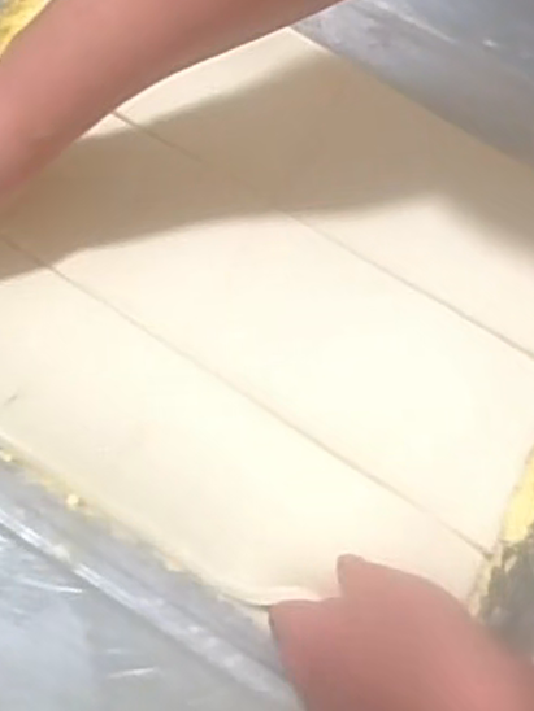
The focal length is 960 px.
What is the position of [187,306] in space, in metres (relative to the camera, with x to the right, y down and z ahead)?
(-0.038, -0.024, 0.453)

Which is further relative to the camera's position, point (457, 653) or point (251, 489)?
point (251, 489)

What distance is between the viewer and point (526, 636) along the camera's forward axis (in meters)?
0.412

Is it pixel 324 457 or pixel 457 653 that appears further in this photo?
pixel 324 457

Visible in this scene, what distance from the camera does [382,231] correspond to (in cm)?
47.4

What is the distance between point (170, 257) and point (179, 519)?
0.122 metres

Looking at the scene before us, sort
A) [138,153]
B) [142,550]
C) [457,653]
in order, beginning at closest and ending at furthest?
[457,653] < [142,550] < [138,153]

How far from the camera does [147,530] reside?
16.61 inches

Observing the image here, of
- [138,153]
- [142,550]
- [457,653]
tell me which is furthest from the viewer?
[138,153]

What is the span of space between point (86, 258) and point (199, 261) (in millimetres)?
54

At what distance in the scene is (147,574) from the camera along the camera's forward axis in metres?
0.404

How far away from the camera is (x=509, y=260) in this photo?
472 millimetres

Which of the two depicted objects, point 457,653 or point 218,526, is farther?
point 218,526

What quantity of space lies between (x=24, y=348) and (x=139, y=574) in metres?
0.117

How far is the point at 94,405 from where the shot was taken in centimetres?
43.6

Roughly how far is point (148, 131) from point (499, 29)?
20.6 cm

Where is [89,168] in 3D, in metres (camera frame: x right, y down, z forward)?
(-0.087, -0.092, 0.458)

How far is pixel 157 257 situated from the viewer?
0.456m

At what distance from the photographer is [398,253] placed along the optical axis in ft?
1.549

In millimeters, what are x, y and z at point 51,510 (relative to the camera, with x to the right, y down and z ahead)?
(-91, 64, 405)

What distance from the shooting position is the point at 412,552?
441mm

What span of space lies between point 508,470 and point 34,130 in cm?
26.1

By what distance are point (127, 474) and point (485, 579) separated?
16.7 centimetres
